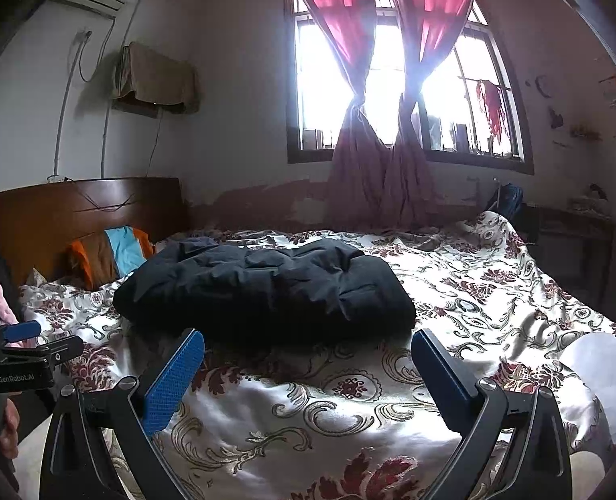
point <380, 428> or point <205, 278> nearer camera - Point <380, 428>
point <492, 170> camera depth - 123 centimeters
point <338, 206> z-depth - 148 centimeters
point <148, 229> distance to camera - 130 centimeters
point <278, 404> camera range - 23 centimeters
depth reading for point <499, 375> - 22 centimeters
